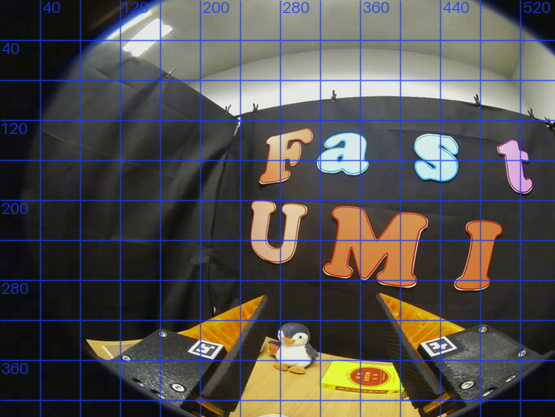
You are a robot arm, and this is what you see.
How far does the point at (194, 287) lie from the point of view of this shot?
About 104.3 cm.

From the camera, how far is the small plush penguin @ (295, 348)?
About 50.2 cm.

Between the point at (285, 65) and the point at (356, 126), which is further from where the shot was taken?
The point at (285, 65).

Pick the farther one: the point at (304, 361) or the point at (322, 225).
The point at (322, 225).

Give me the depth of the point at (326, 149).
About 90.5 cm.

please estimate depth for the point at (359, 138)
About 81.6 cm.

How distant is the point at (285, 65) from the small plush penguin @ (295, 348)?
About 213.0 cm.

